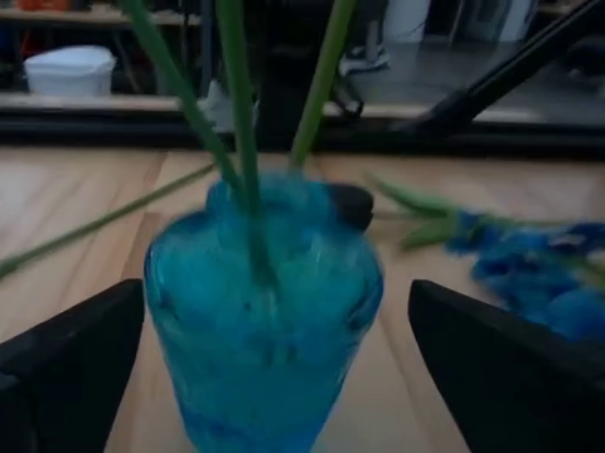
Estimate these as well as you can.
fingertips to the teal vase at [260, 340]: 20 millimeters
